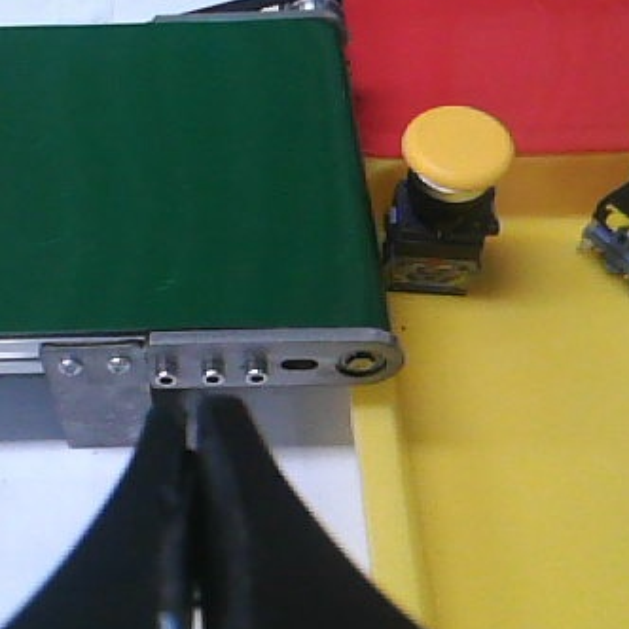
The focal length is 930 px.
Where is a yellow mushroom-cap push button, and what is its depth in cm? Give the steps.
Position in the image: (455, 146)
Opposite edges: (396, 191), (493, 209)
Size in the image = √((493 - 396)² + (209 - 191)²) = 99 px
Actual size ≈ 3.7 cm
Depth = focal length · actual size / size in the image = 930 · 3.7 / 99 = 34.8 cm
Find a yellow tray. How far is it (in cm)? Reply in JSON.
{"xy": [582, 446], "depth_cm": 33.6}
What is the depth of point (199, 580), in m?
0.091
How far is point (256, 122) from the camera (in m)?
0.347
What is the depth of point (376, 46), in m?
0.476
